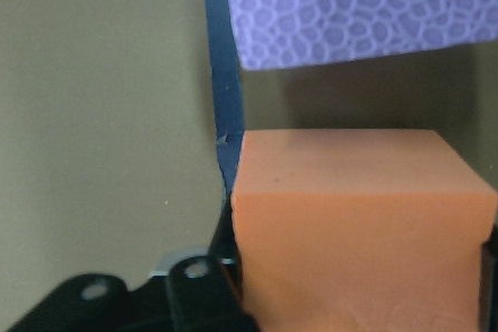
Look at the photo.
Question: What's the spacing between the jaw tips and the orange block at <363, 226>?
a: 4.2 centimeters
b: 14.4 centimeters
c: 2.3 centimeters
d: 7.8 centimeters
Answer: a

